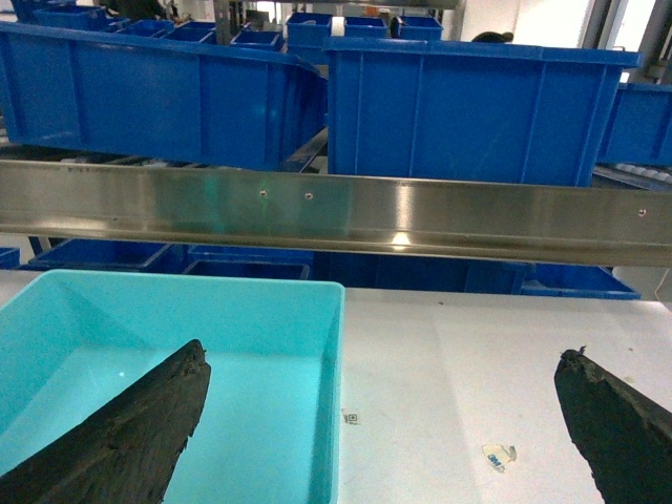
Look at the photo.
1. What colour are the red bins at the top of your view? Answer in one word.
Blue
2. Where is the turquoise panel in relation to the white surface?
The turquoise panel is to the left of the bare part of the white surface, right next to it.
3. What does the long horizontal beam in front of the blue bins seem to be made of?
It seems to be made of shiny metal.
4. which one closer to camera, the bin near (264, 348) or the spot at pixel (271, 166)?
The bin near (264, 348).
